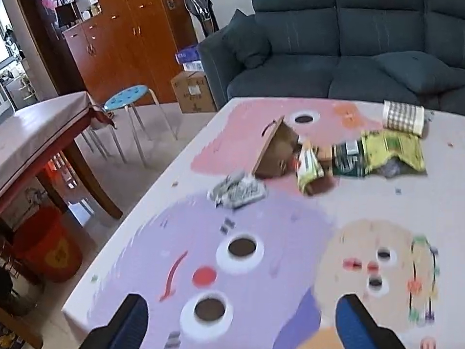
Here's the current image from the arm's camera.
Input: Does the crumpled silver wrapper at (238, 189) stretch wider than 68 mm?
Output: Yes
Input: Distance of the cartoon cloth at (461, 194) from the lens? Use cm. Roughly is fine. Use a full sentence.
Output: In camera coordinates, the cartoon cloth at (461, 194) has a depth of 39 cm.
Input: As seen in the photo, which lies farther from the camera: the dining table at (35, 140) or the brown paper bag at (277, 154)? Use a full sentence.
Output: When the dining table at (35, 140) and the brown paper bag at (277, 154) are compared by camera distance, the farther is the dining table.
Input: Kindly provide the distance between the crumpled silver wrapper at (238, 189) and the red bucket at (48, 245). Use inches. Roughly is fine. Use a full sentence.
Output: Taking depth into account, the crumpled silver wrapper at (238, 189) and the red bucket at (48, 245) are 45 in apart.
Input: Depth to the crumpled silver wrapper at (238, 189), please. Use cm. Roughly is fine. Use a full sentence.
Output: The camera sees the crumpled silver wrapper at (238, 189) at a depth of 50 cm.
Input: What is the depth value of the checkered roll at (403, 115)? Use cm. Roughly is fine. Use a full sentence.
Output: Looking through the camera, the checkered roll at (403, 115) is about 49 cm away.
